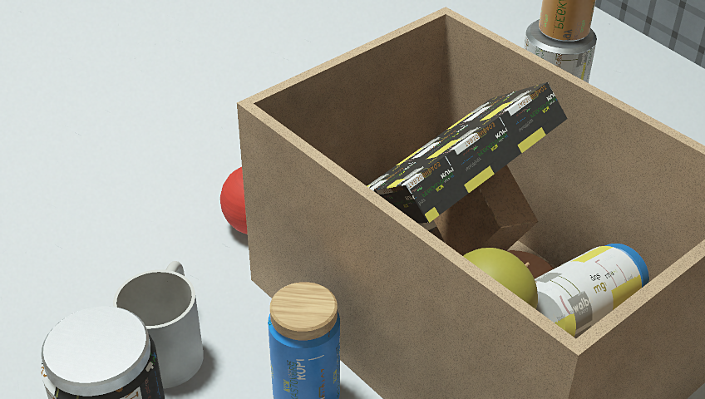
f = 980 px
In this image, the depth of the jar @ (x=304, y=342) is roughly 806 millimetres.
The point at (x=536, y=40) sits 1022 millimetres from the camera.
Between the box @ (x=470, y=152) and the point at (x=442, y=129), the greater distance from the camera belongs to the point at (x=442, y=129).
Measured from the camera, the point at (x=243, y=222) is 1018 millimetres away.
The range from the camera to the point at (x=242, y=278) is 1007 millimetres.
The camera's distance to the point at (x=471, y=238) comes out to 926 millimetres.
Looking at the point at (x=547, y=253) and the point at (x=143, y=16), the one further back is the point at (x=143, y=16).
